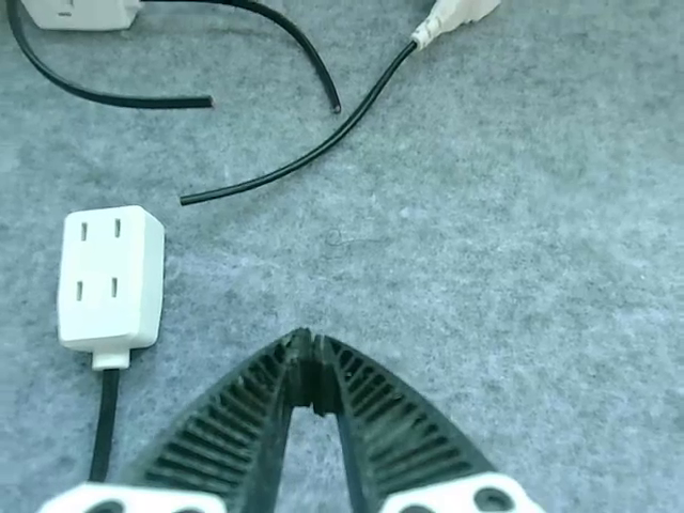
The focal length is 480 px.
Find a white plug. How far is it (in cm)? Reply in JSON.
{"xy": [110, 294], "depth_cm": 16.2}
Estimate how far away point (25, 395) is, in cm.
16.7
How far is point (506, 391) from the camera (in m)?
0.165
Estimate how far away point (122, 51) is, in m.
0.235
